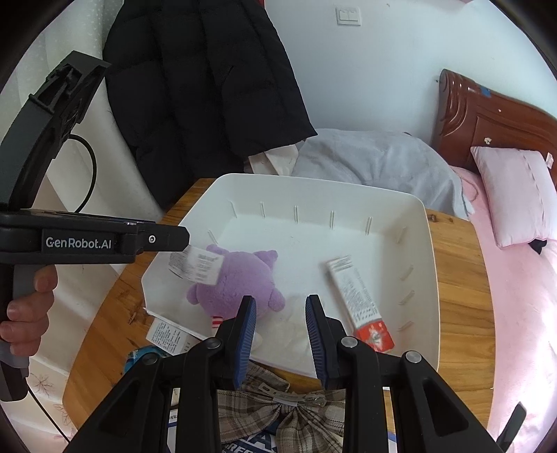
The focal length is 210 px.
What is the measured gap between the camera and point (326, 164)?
0.557 m

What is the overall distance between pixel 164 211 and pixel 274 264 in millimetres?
334

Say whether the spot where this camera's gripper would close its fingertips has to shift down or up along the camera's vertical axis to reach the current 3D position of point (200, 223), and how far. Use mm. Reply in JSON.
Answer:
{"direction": "up", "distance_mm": 67}

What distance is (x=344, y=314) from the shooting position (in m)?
0.241

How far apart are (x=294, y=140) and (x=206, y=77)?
9.87 inches

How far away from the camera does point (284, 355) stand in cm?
21.5

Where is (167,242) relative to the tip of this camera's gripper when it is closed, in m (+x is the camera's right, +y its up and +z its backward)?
(-0.089, 0.038, -0.017)

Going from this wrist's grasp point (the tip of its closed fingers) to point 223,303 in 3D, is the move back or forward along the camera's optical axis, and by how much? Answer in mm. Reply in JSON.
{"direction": "forward", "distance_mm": 89}

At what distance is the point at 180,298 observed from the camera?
26.3 centimetres

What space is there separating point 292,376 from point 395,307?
0.151 metres

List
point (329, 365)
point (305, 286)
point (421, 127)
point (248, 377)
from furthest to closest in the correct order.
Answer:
point (421, 127) > point (305, 286) > point (248, 377) > point (329, 365)

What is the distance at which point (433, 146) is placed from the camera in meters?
0.630

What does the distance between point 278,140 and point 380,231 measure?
29.9 cm

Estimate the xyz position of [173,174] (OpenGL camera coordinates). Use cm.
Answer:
(-25.7, 16.5, -43.6)

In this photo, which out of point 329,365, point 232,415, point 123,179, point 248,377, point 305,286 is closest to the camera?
point 329,365

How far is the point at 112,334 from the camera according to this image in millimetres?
249

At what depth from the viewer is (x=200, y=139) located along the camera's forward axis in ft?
1.389

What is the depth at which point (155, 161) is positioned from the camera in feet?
1.277

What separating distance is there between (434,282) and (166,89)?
1.867ft

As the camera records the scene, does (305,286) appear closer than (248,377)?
No

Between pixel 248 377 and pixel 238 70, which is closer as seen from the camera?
pixel 248 377

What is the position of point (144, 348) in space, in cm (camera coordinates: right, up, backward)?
(-17.6, -13.2, -20.8)

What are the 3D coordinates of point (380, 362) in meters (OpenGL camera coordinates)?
(0.037, -0.045, -0.067)

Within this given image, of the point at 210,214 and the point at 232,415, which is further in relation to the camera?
the point at 210,214

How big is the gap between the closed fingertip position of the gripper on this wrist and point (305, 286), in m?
0.152

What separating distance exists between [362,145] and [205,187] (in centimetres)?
44.6

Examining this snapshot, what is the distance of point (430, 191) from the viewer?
17.40 inches
